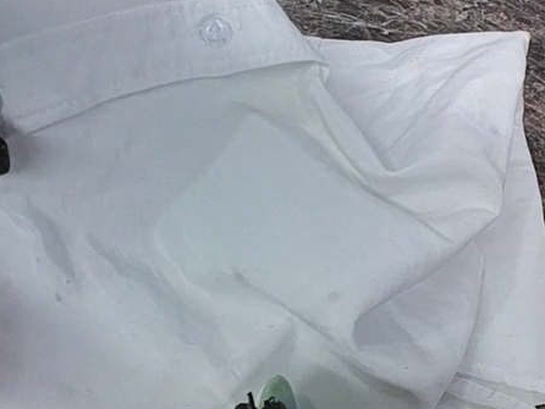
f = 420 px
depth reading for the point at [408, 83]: 18.4 cm
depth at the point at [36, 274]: 13.8 cm
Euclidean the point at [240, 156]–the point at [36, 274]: 8.9 cm
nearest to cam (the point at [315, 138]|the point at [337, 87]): The point at [315, 138]
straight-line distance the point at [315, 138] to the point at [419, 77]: 7.0 cm
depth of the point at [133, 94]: 14.3 cm
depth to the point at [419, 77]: 18.0 cm
